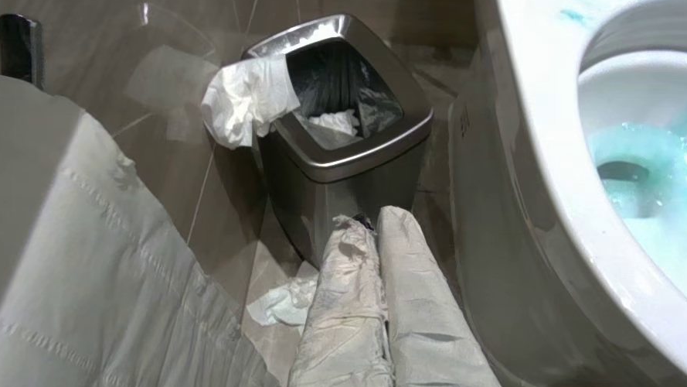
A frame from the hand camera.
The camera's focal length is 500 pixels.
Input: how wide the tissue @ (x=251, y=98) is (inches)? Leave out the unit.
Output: 4.1
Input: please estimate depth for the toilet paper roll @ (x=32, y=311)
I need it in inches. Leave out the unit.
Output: 5.9
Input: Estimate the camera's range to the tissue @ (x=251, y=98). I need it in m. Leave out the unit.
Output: 0.574
